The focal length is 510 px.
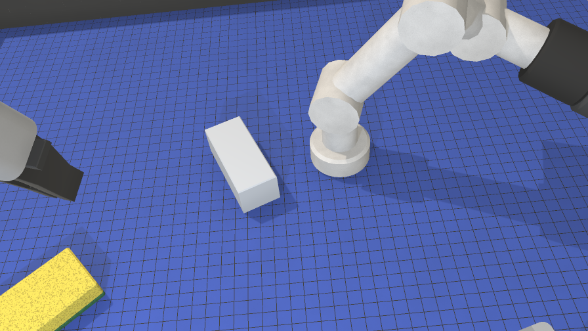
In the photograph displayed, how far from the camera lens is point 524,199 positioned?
63.6cm

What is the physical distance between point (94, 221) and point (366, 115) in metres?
0.402

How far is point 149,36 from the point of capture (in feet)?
2.989

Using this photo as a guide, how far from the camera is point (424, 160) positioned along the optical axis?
27.02 inches

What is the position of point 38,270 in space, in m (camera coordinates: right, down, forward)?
(-0.295, 0.121, 0.591)

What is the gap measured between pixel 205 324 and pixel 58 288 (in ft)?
0.557

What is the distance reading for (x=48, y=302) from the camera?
56.4 centimetres

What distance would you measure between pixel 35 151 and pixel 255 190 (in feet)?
1.176

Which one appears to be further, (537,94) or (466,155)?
(537,94)

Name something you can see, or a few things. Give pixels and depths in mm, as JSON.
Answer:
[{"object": "block", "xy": [243, 164], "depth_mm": 647}]

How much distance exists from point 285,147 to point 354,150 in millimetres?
107

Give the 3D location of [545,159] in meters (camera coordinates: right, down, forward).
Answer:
(0.330, -0.007, 0.671)

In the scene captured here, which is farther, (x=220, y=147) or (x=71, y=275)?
(x=220, y=147)

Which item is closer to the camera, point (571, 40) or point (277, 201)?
point (571, 40)

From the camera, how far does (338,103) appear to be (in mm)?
580

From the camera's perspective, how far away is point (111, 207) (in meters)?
0.678

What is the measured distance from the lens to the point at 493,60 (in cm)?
80.1

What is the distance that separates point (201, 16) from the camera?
93.7cm
